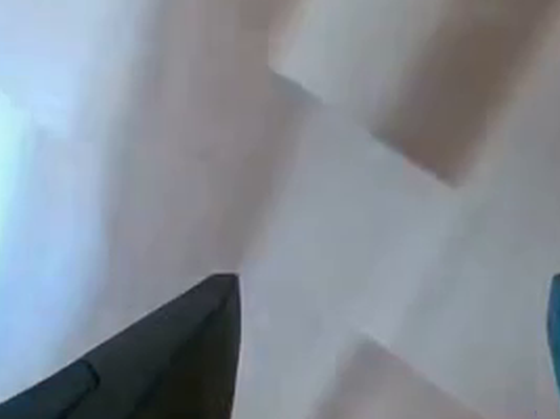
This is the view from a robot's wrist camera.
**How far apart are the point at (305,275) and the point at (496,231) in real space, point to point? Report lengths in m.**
It's about 0.045 m.

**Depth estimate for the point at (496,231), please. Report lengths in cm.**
Around 12.6 cm.

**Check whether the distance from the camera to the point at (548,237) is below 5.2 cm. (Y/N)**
N

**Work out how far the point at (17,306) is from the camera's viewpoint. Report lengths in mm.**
211 mm or so.

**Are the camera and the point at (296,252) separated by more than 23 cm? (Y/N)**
N

